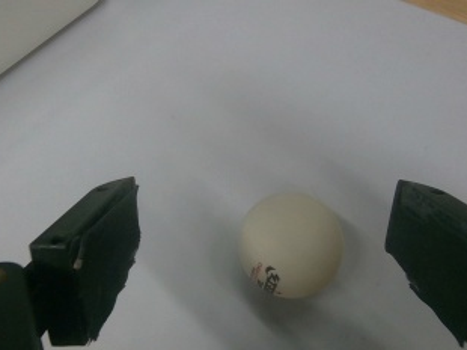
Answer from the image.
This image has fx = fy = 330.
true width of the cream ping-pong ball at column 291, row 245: 1.5 inches
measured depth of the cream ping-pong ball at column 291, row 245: 4.4 inches
